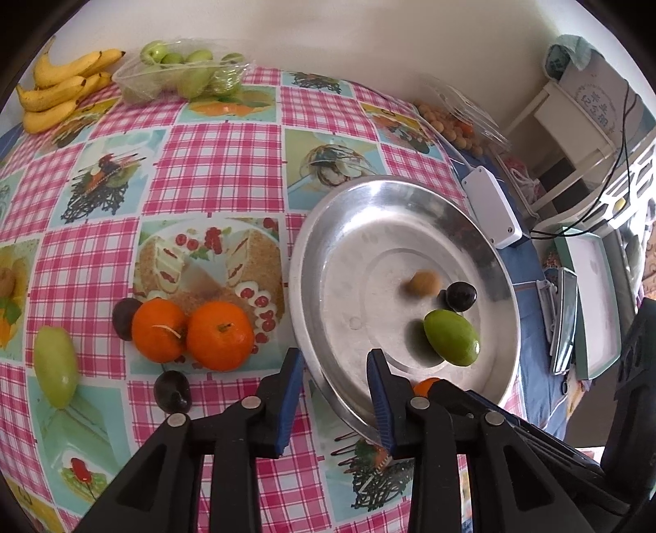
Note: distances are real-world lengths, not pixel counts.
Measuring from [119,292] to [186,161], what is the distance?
0.421ft

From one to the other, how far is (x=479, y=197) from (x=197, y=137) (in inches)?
13.79

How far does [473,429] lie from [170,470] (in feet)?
0.297

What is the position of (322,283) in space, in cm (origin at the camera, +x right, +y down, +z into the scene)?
(-0.7, -0.3, 17.9)

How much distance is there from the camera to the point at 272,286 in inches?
6.72

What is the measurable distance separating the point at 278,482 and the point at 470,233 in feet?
0.911

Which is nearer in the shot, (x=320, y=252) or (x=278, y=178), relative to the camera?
(x=320, y=252)

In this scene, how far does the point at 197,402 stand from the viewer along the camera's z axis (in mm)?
128

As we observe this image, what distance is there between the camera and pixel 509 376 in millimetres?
179

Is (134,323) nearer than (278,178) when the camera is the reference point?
Yes

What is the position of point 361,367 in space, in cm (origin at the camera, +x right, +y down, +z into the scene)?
(2.1, 5.5, 17.0)

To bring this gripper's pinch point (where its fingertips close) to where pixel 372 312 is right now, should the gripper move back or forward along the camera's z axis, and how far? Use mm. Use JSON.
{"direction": "forward", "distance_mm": 59}

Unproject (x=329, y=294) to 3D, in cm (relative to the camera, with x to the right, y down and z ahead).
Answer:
(-0.2, 0.4, 18.0)

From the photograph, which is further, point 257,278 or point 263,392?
point 257,278

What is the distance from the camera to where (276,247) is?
18.1 centimetres

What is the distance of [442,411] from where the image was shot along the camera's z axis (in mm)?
71

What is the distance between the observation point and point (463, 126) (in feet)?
1.217

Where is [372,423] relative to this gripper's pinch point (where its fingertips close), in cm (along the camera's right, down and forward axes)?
(2.4, 4.5, 0.3)

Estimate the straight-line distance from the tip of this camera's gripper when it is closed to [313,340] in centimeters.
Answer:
1.5

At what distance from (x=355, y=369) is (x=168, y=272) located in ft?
0.482

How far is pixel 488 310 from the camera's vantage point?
228 millimetres

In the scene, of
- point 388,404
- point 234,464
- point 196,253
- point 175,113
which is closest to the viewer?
point 234,464

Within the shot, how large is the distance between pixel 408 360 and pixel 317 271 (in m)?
0.098

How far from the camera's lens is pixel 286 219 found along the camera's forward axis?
192mm

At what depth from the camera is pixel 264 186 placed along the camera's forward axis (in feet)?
0.644

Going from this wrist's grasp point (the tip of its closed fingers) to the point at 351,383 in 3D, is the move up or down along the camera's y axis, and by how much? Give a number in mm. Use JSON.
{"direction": "down", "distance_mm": 29}

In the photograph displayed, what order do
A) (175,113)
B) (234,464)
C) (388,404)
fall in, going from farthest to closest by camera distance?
(175,113) > (388,404) > (234,464)
